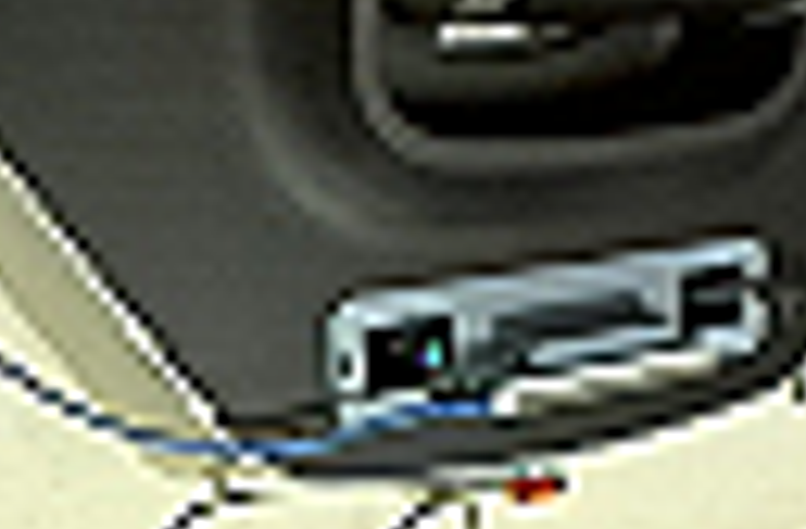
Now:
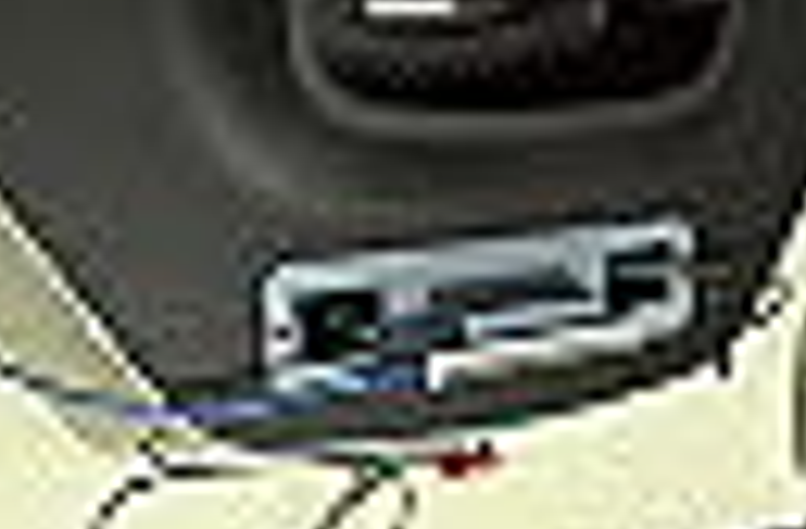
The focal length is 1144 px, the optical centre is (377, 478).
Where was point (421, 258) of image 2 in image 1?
[490, 285]
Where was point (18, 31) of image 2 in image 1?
[89, 78]
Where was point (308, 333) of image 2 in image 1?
[371, 366]
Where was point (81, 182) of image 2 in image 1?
[151, 225]
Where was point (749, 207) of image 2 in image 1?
out of view
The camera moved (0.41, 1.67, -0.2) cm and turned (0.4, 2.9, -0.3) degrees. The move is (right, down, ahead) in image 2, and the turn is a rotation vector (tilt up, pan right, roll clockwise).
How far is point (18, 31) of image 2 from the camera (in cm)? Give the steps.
In image 1: (89, 78)
Lens distortion: small
Corrected for the turn = (89, 78) rotated by (-0.4, -2.9, 0.3) degrees = (29, 80)
Parallax in y = 80 - 31 = 49 px
Pixels from centre = 80 - 478 = -398 px
Depth = (focal length * move down - pixels from centre * move ahead) / parallax = (1144 * 1.67 - (-398) * (-0.2)) / 49 = (1910.48 - 79.6) / 49 = 1830.88 / 49 = 37.4 cm
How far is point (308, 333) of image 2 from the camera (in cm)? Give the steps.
In image 1: (371, 366)
Lens distortion: small
Corrected for the turn = (371, 366) rotated by (-0.4, -2.9, 0.3) degrees = (314, 374)
Parallax in y = 374 - 333 = 41 px
Pixels from centre = 374 - 478 = -104 px
Depth = (focal length * move down - pixels from centre * move ahead) / parallax = (1144 * 1.67 - (-104) * (-0.2)) / 41 = (1910.48 - 20.8) / 41 = 1889.68 / 41 = 46.1 cm
